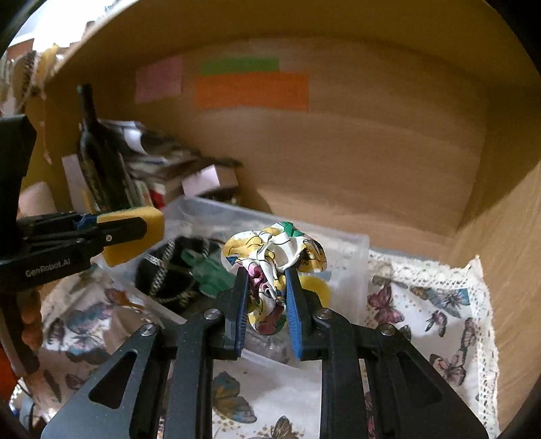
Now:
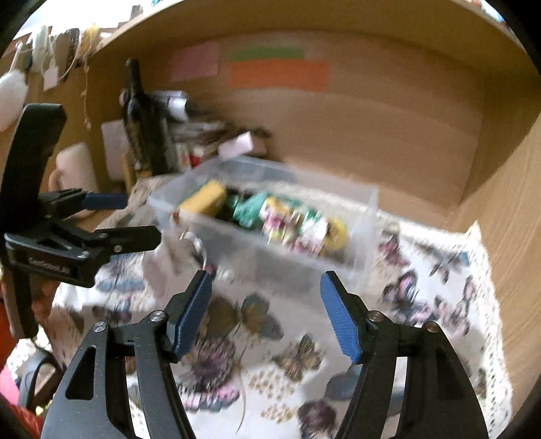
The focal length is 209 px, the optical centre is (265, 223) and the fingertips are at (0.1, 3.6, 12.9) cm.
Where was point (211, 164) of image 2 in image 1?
[175, 204]
